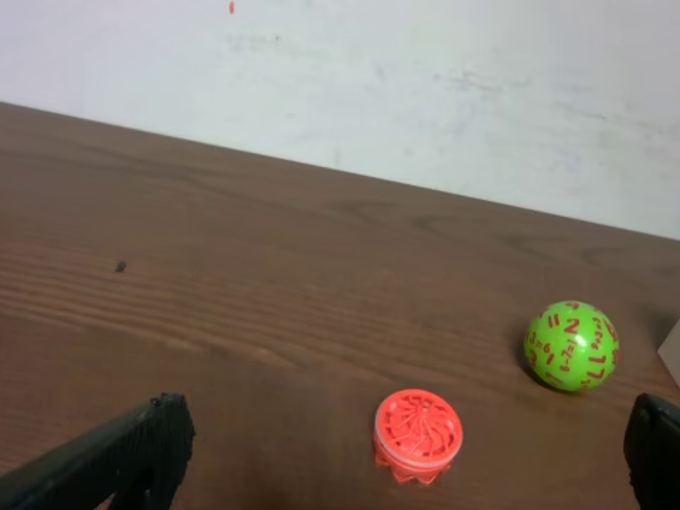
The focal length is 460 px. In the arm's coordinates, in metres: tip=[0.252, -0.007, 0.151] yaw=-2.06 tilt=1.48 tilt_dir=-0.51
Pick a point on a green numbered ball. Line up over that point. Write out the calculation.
Green numbered ball: pixel (573, 337)
Where the gripper would land: below the picture
Gap right in the picture ~ 0.145 m
Gap up in the picture ~ 0.176 m
Picture right, in the arm's axes = (cos(yaw), sin(yaw)) = (cos(-2.06), sin(-2.06)) = (-0.470, -0.883)
Picture up, in the arm's axes = (-sin(yaw), cos(yaw)) = (0.883, -0.470)
Move = gap right * picture right + gap up * picture up = 0.145 * (-0.470, -0.883) + 0.176 * (0.883, -0.470) = (0.087, -0.211) m
Target = tip + move = (0.252, -0.007) + (0.087, -0.211) = (0.339, -0.218) m
Length of the move = sqrt(0.087**2 + (-0.211)**2) = 0.228 m
Already lined up (within 0.02 m)? 0.228 >= 0.02, so no
